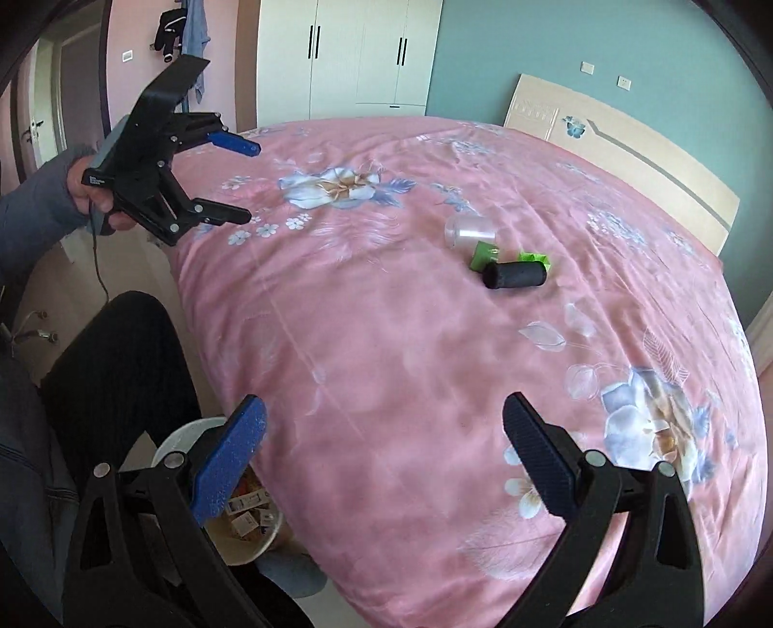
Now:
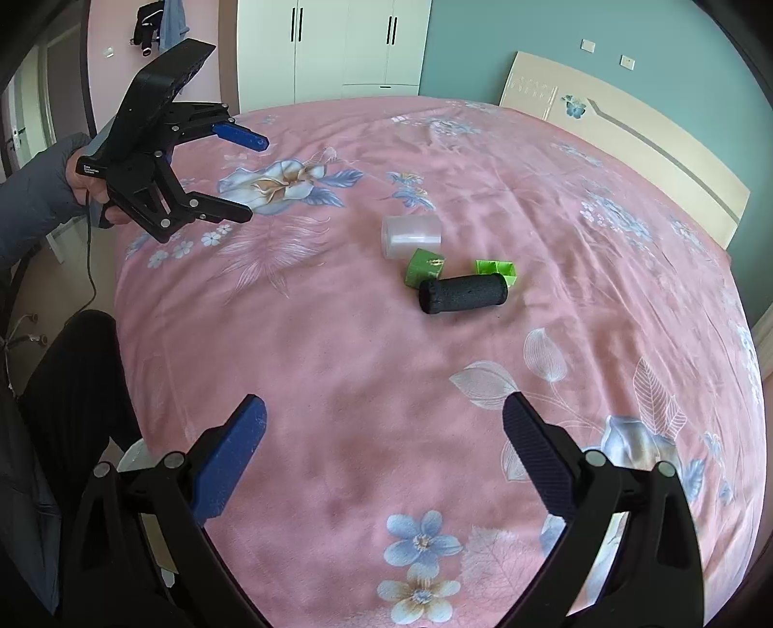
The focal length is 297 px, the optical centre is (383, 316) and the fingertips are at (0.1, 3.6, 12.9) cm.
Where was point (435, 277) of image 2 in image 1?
[496, 261]
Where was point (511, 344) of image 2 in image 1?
[554, 312]
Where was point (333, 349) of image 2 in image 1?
[432, 308]
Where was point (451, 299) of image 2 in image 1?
[510, 277]
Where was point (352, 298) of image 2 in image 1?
[436, 274]
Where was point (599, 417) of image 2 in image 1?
[623, 363]
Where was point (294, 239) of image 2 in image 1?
[374, 229]
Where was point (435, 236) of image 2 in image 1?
[490, 232]
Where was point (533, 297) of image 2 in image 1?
[562, 281]
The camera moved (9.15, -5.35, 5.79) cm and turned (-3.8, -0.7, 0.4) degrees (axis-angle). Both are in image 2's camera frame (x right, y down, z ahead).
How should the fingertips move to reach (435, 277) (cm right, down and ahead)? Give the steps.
In image 1: (496, 261)
Lens distortion: too large to triangulate
Depth ≈ 27.6 cm
Right of the camera = (x - centre x) · depth / focal length = (435 - 383) · 27.6 / 297 = 4.8 cm
Down from the camera = (y - centre y) · depth / focal length = (277 - 316) · 27.6 / 297 = -3.6 cm
From the fingertips = (right, down, depth) - fingertips = (4.8, -3.6, 27.6) - (0.1, 3.6, 12.9) = (4.7, -7.2, 14.7) cm
Between the fingers? no
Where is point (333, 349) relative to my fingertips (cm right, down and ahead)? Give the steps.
In image 1: (432, 308)
Lens distortion: small
Corrected for the turn = (432, 308) rotated by (3.8, 0.7, -0.4) degrees = (436, 288)
Disparity in x = 436 - 333 = 103 px
Pixels from centre = 436 - 383 = 53 px
Depth = (focal length · move right - pixels from centre · move ahead) / disparity = (297 · 9.15 - 53 · 5.79) / 103 = (2717.55 - 306.87) / 103 = 2410.68 / 103 = 23.4 cm
Right of the camera = (x - centre x) · depth / focal length = (333 - 383) · 23.4 / 297 = -3.9 cm
Down from the camera = (y - centre y) · depth / focal length = (349 - 316) · 23.4 / 297 = 2.6 cm
From the fingertips = (right, down, depth) - fingertips = (-3.9, 2.6, 23.4) - (0.1, 3.6, 12.9) = (-4.0, -1.0, 10.5) cm
Between the fingers? no
